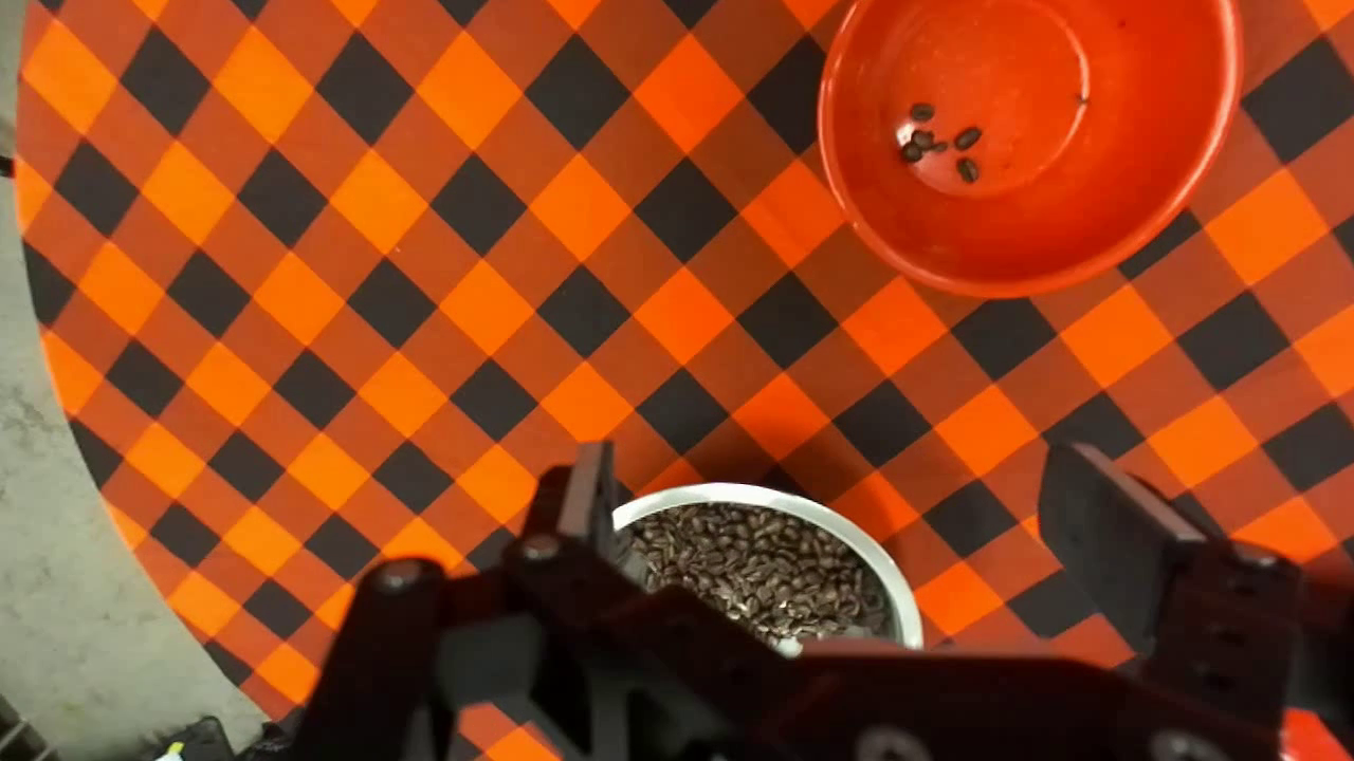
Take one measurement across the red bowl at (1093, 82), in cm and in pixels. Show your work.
Actual size ~ 15.7 cm
Edge pixels: (821, 148), (1219, 148)
Size in pixels = 1219 - 821 = 398 px
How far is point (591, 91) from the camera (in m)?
0.387
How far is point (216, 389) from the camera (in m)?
0.485
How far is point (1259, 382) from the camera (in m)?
0.402
